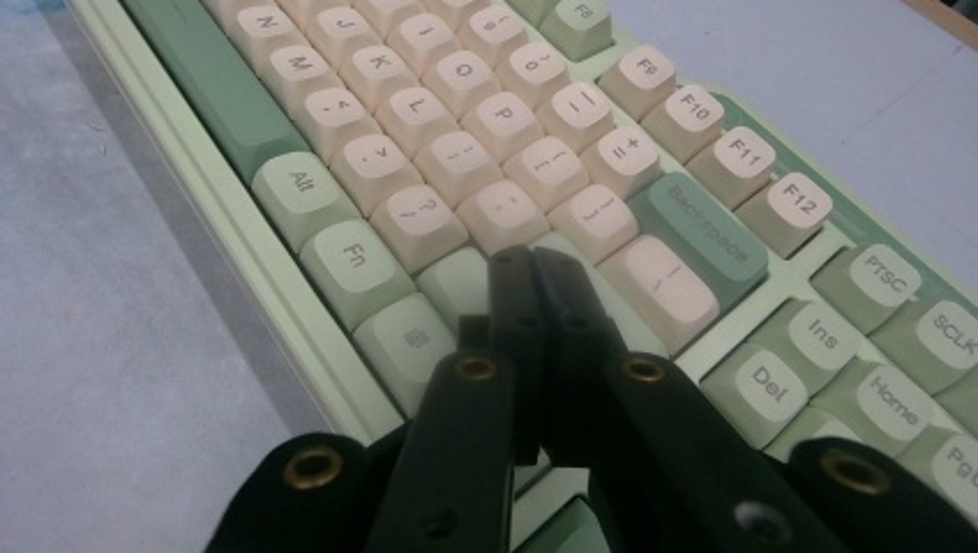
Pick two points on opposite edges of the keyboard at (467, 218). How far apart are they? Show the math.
Physical size ≈ 20.4 cm
Opposite edges: (179, 180), (951, 284)
Size in the image = √((951 − 179)² + (284 − 180)²) = 779 px
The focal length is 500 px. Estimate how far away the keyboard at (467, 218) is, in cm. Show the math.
Distance = focal length × physical size ÷ size in the image = 500 × 20.4 ÷ 779 = 13.1 cm
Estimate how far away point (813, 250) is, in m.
0.135
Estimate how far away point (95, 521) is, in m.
0.101
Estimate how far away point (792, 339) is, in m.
0.114
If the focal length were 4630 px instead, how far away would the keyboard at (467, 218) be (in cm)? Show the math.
Distance = focal length × physical size ÷ size in the image = 4630 × 20.4 ÷ 779 = 121.2 cm
